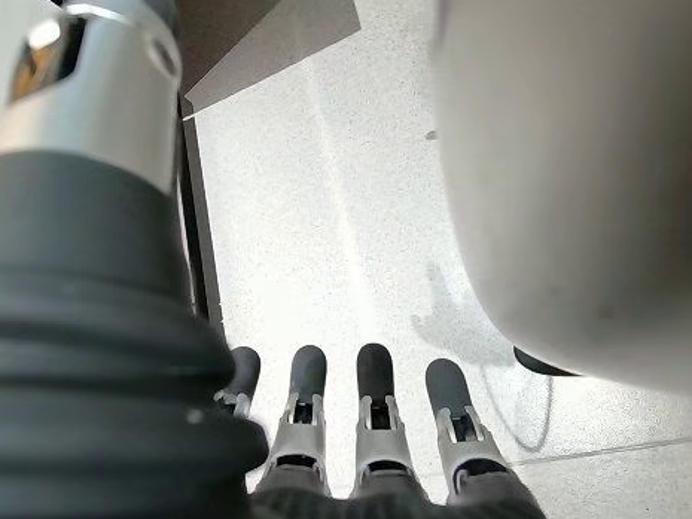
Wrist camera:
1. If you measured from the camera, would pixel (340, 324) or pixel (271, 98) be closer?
pixel (340, 324)
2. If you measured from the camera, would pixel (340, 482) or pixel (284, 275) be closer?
pixel (340, 482)
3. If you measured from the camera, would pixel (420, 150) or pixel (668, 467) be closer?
pixel (668, 467)
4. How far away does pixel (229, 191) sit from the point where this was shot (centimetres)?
71.4
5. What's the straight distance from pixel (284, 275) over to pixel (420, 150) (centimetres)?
25.5
